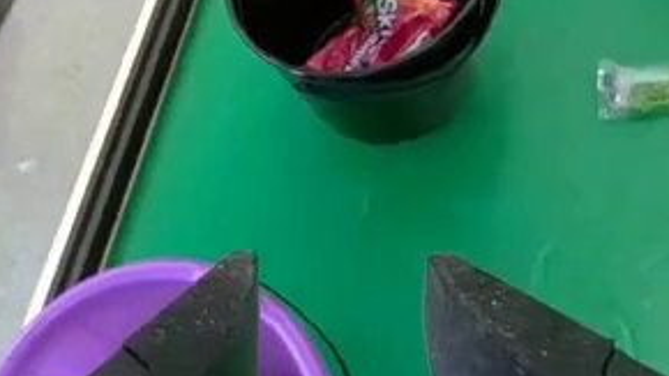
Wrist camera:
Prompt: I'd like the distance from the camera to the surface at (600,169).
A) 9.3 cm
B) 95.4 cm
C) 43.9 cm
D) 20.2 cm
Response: C) 43.9 cm

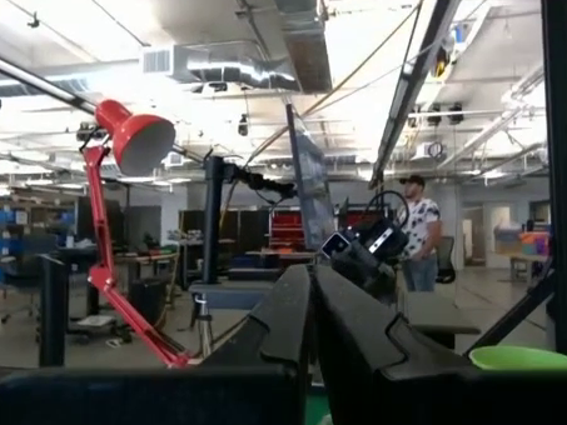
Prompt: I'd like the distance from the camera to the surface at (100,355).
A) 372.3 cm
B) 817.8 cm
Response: A) 372.3 cm

